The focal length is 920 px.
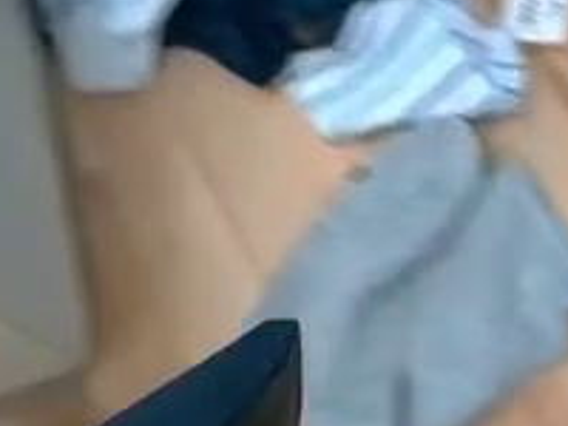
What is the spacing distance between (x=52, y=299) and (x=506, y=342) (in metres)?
0.193

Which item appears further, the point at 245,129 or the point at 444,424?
the point at 245,129

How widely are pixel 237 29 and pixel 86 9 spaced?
0.260 feet

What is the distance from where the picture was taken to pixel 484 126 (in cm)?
43.3

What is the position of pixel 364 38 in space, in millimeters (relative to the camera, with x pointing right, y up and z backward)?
(40, 84, -441)

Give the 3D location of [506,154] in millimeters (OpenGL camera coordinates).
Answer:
(105, 27, -423)

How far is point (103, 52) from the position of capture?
0.480 meters

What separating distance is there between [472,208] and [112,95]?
0.206 metres

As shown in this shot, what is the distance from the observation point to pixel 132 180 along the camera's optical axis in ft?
1.553

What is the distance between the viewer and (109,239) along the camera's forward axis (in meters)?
0.461

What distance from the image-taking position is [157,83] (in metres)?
0.494

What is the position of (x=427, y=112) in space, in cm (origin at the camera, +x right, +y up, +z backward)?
(6.7, 4.7, -42.1)

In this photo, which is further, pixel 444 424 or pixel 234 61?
pixel 234 61

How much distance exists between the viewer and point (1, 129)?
1.363 feet

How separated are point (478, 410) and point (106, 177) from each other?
22.1 centimetres

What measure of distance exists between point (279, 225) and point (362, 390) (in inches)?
3.80

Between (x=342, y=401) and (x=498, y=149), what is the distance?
0.459 feet

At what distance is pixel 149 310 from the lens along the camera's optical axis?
44.0 centimetres

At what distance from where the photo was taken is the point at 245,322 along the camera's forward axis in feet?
1.348

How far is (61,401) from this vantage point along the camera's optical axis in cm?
43.2
